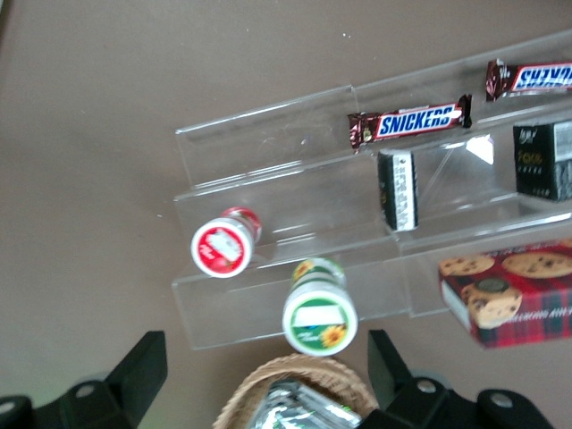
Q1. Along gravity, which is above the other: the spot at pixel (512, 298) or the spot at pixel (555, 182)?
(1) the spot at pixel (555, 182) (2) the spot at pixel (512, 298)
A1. (2)

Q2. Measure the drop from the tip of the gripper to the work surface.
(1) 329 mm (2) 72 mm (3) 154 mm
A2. (1)

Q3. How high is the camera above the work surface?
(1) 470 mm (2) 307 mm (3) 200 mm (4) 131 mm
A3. (1)

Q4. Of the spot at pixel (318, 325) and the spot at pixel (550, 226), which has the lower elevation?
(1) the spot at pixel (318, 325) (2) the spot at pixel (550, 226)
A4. (2)

